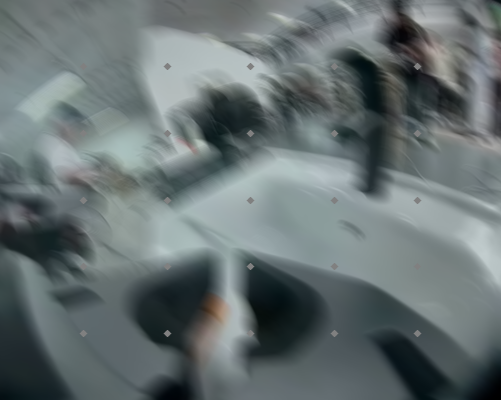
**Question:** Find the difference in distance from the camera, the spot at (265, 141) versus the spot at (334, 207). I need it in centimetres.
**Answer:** 223

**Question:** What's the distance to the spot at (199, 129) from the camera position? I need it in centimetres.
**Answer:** 213

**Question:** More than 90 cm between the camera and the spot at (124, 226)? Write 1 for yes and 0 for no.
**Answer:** 1

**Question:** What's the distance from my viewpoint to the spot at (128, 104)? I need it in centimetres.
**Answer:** 304

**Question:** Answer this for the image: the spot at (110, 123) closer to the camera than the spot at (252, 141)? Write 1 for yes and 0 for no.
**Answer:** 0

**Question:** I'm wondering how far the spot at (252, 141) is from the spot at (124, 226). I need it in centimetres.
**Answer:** 286

